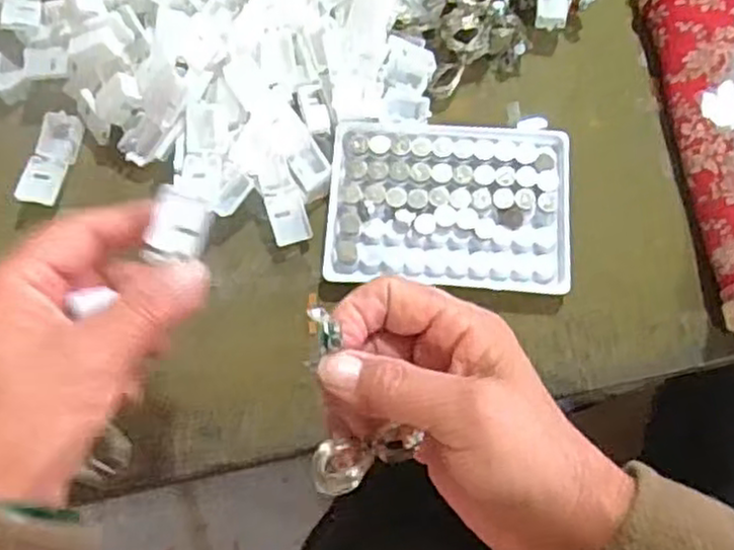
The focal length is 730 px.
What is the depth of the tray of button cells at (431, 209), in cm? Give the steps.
Edges: (328, 199), (571, 214)
Real size ≈ 13.3 cm
Size in the image = √((571 - 328)² + (214 - 199)²) = 243 px
Depth = focal length · real size / size in the image = 730 · 13.3 / 243 = 40.0 cm
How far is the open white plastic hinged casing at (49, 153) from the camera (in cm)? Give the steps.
Edges: (70, 114), (33, 204)
Real size ≈ 5.2 cm
Size in the image = √((70 - 33)² + (204 - 114)²) = 97 px
Depth = focal length · real size / size in the image = 730 · 5.2 / 97 = 39.1 cm
